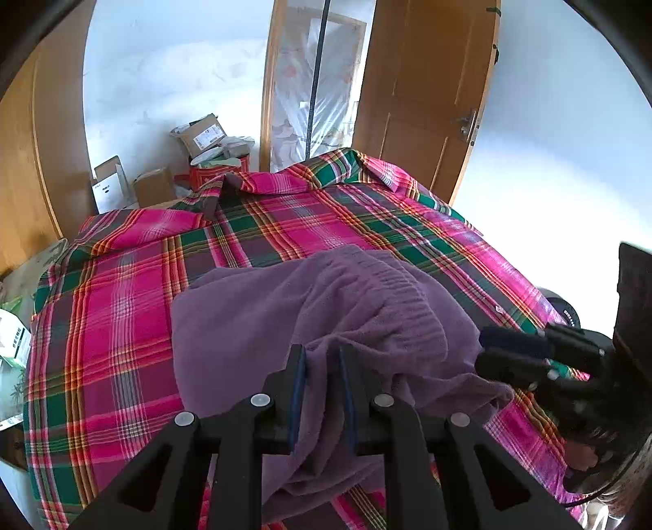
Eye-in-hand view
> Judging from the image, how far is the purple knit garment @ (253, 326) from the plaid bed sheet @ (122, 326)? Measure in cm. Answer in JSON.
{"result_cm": 16.1}
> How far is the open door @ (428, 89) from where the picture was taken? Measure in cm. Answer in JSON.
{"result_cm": 96.0}
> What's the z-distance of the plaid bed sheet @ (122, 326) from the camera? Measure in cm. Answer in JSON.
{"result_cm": 19.5}
